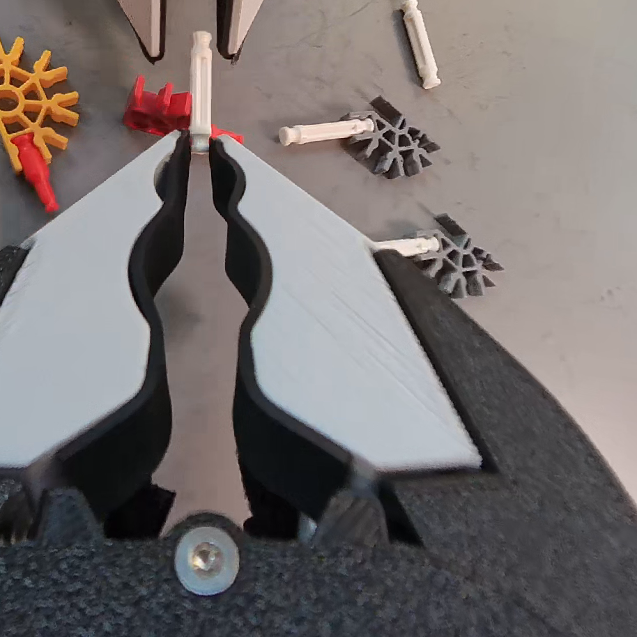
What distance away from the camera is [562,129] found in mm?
239

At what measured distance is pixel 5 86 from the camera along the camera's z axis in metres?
0.127

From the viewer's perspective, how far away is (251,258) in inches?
3.91

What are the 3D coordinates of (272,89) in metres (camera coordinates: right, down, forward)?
(-0.015, -0.076, 0.175)

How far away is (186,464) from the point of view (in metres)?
0.159

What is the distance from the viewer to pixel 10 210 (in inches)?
5.29

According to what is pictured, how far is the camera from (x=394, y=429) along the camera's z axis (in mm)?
75

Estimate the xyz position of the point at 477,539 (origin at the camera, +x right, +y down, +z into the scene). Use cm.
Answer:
(1.5, 2.1, 6.8)

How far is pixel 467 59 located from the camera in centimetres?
21.7

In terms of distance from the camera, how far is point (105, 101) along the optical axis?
0.483 ft

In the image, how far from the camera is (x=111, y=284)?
0.278ft
